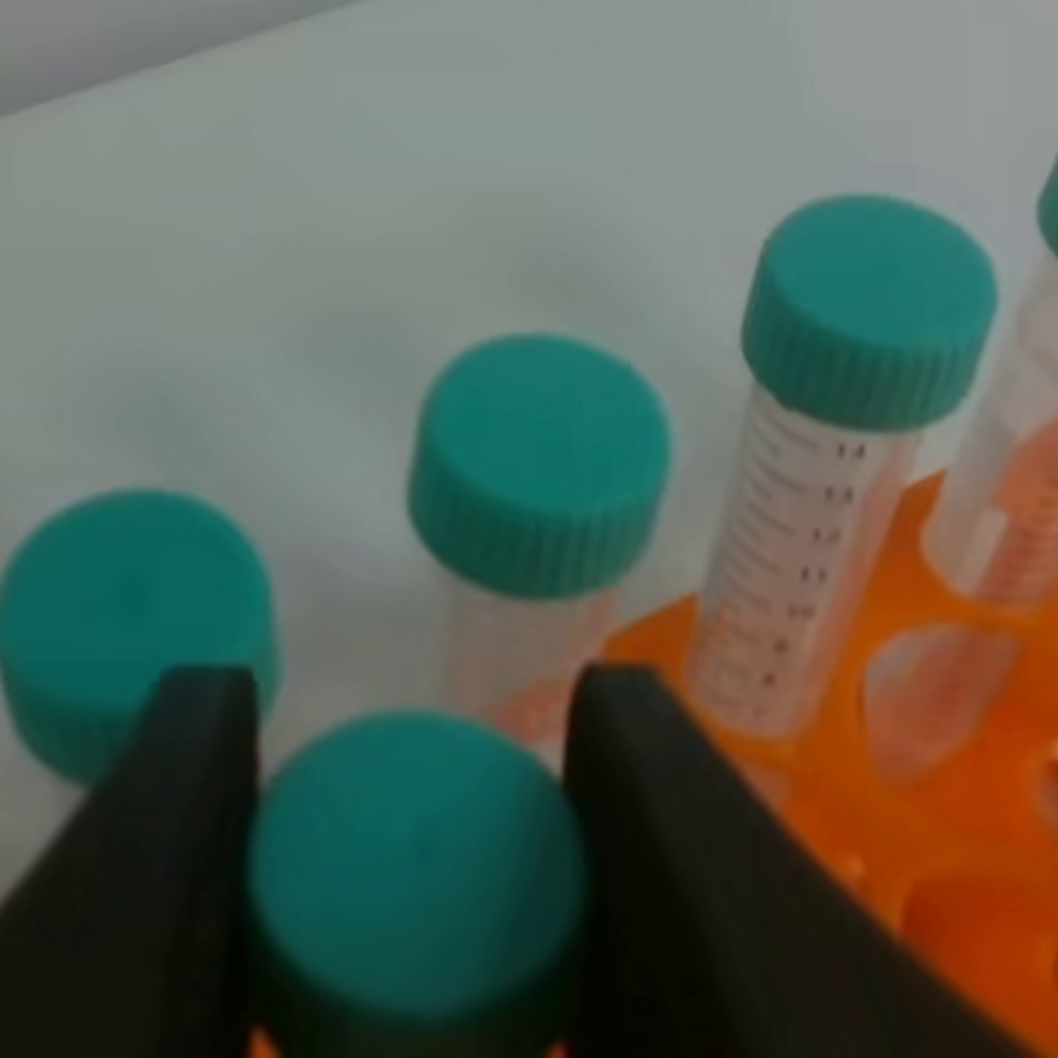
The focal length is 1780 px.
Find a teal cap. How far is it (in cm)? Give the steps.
Location: (417, 850)
Opposite edges: (249, 885), (587, 885)
Size in the image = 587 - 249 = 338 px
Actual size: about 2.0 cm
Depth = focal length * actual size / size in the image = 1780 * 2.0 / 338 = 10.5 cm
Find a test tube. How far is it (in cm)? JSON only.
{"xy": [867, 319], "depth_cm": 15.3}
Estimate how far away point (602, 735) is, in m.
0.108
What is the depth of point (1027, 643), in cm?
21.5
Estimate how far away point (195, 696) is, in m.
0.114
